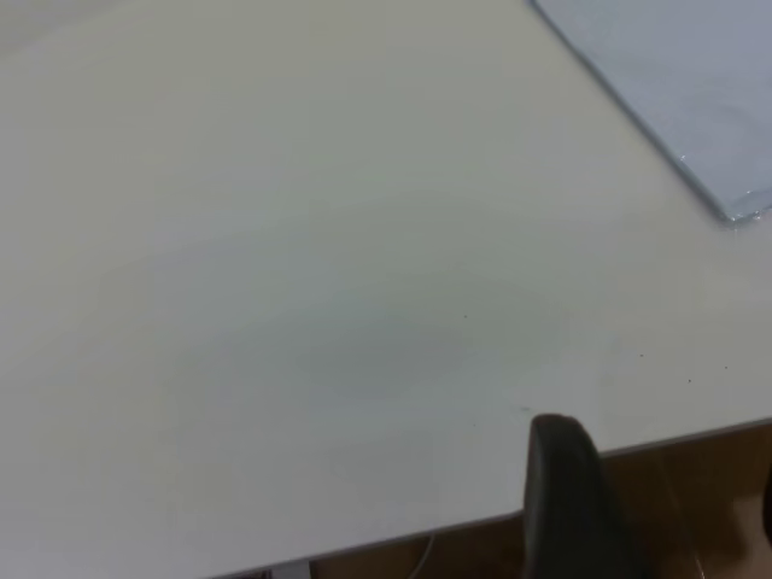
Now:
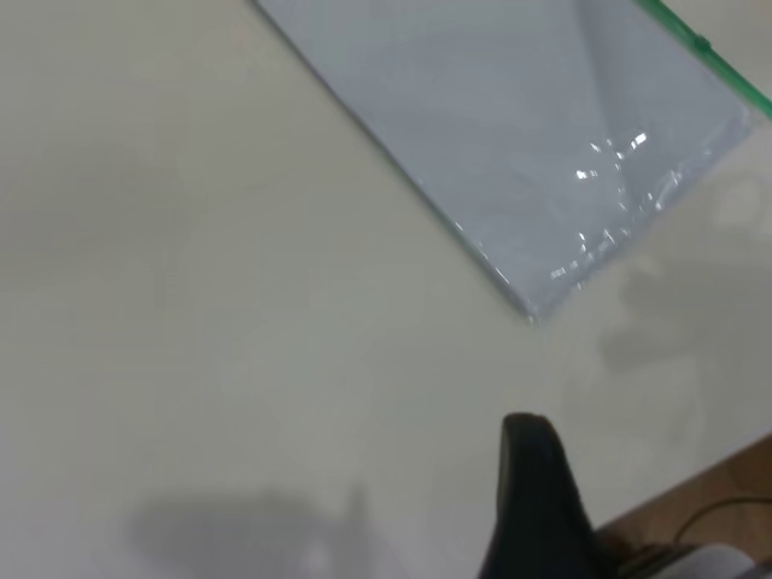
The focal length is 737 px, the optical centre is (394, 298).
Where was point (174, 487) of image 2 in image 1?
[384, 304]
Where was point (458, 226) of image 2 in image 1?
[660, 142]
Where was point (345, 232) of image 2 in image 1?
[555, 138]
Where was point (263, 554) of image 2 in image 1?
[447, 367]
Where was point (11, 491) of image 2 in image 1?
[266, 285]
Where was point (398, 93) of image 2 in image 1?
[618, 39]
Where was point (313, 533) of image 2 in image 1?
[492, 360]
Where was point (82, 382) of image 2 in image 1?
[330, 220]
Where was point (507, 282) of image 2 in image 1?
[703, 191]
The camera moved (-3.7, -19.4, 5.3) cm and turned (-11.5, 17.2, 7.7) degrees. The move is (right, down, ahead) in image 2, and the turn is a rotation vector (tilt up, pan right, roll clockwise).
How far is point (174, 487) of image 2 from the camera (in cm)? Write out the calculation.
Match in image 1: (384, 304)
Lens distortion: small
Corrected for the turn = (384, 304) rotated by (11.5, -17.2, -7.7) degrees = (143, 167)
Parallax in y = 167 - 487 = -320 px
Pixels from centre = 167 - 298 = -131 px
Depth = (focal length × move down - pixels from centre × move ahead) / parallax = (737 × (-19.4) - (-131) × 5.3) / (-320) = (-14297.8 - (-694.3)) / (-320) = -13603.5 / (-320) = 42.5 cm
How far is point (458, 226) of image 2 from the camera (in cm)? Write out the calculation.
Match in image 1: (660, 142)
Lens distortion: small
Corrected for the turn = (660, 142) rotated by (11.5, -17.2, -7.7) degrees = (404, -29)
Parallax in y = -29 - 226 = -255 px
Pixels from centre = -29 - 298 = -327 px
Depth = (focal length × move down - pixels from centre × move ahead) / parallax = (737 × (-19.4) - (-327) × 5.3) / (-255) = (-14297.8 - (-1733.1)) / (-255) = -12564.7 / (-255) = 49.3 cm
